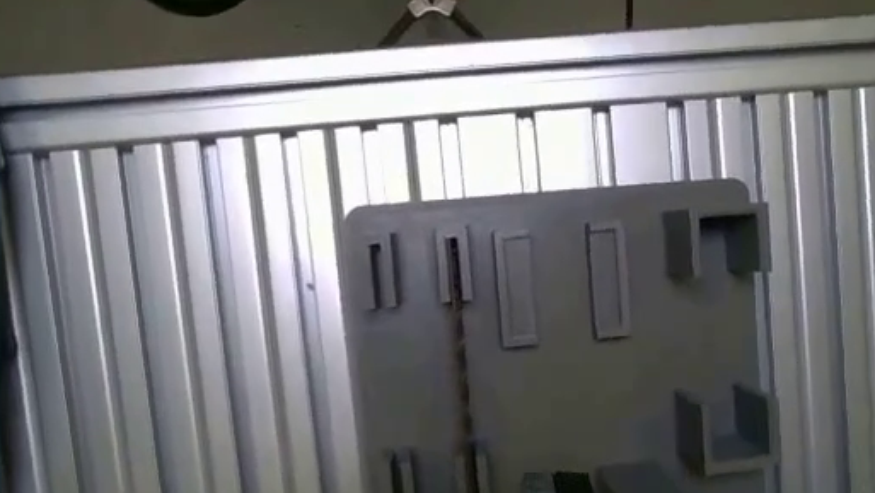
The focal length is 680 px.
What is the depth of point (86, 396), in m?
0.333
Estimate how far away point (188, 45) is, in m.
1.091
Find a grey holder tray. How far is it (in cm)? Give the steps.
Pixel: (608, 299)
Edges: (354, 381), (756, 362)
Size in the image = √((756 − 354)² + (381 − 362)²) = 402 px
Actual size ≈ 20.8 cm
Depth = focal length × actual size / size in the image = 680 × 20.8 / 402 = 35.2 cm
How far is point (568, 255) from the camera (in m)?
0.340
